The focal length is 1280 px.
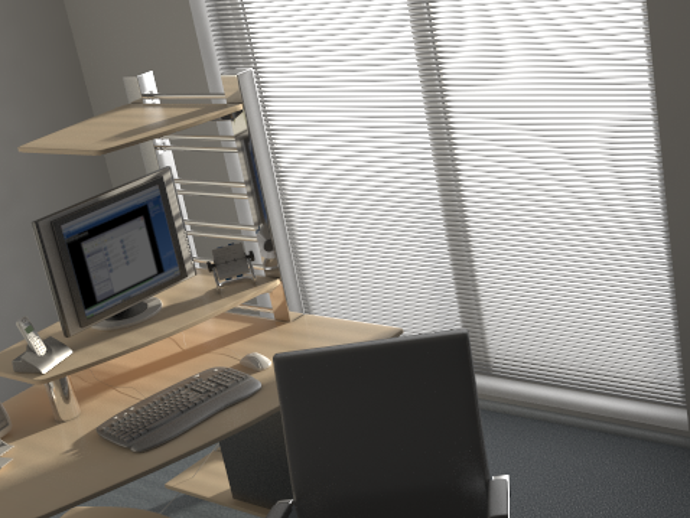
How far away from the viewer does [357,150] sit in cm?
500

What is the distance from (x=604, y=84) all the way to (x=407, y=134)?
34.8 inches

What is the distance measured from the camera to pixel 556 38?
4387 mm

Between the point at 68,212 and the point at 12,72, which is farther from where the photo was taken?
the point at 12,72

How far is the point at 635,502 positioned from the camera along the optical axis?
4157 mm

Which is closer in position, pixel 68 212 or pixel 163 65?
pixel 68 212

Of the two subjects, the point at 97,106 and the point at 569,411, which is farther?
the point at 97,106

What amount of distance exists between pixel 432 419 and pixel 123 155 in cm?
312

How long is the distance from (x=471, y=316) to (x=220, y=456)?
1.10m

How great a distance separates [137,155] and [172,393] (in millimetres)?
2215

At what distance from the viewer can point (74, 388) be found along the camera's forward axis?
158 inches

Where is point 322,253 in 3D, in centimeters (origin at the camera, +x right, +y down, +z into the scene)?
(-9, -2, 535)

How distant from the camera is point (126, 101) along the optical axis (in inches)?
223

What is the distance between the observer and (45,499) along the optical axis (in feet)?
11.0

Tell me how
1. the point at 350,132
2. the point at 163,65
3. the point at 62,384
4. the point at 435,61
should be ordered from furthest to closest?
the point at 163,65 → the point at 350,132 → the point at 435,61 → the point at 62,384

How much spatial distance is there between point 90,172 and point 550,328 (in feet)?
7.65

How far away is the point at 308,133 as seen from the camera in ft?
16.9

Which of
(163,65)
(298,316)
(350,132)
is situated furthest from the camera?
(163,65)

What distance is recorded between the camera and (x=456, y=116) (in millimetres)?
4634

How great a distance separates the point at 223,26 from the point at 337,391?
8.47 ft

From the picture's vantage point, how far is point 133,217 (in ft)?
13.0

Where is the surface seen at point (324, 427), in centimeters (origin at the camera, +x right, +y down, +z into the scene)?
(-5, 41, 313)

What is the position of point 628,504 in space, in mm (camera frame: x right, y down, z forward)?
(920, 797, 4157)
